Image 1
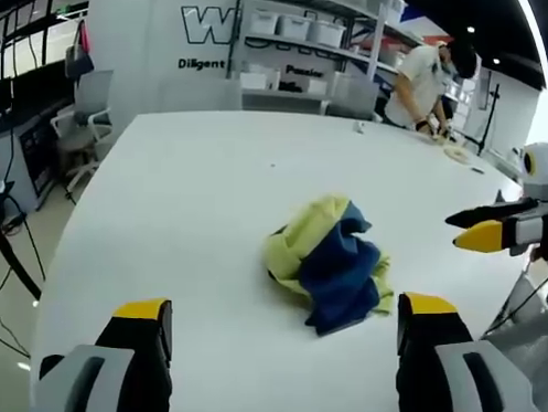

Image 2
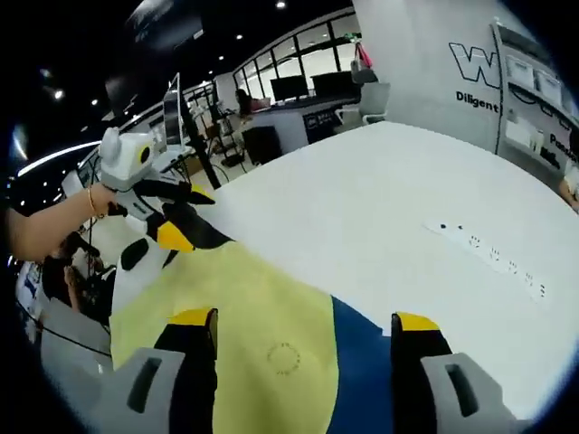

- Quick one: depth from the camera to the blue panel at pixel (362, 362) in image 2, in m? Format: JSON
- {"estimate_m": 0.134}
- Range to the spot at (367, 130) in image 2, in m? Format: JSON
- {"estimate_m": 0.657}
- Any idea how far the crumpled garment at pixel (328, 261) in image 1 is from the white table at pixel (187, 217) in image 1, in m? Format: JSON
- {"estimate_m": 0.263}
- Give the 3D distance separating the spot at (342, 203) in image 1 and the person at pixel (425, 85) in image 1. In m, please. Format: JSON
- {"estimate_m": 1.506}
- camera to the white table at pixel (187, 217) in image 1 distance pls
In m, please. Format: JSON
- {"estimate_m": 0.404}
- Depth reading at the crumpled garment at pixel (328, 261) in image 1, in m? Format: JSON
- {"estimate_m": 0.264}
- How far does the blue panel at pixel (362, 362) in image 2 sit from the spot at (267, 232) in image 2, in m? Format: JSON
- {"estimate_m": 0.233}
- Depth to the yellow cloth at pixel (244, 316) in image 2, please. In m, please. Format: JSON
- {"estimate_m": 0.195}
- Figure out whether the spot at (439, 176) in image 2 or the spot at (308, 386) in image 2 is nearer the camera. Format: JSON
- {"estimate": "spot at (308, 386) in image 2"}
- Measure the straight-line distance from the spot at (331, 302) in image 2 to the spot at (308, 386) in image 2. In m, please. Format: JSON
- {"estimate_m": 0.094}
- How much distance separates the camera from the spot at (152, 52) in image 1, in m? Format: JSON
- {"estimate_m": 1.836}
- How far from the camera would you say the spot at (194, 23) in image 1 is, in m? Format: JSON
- {"estimate_m": 1.857}
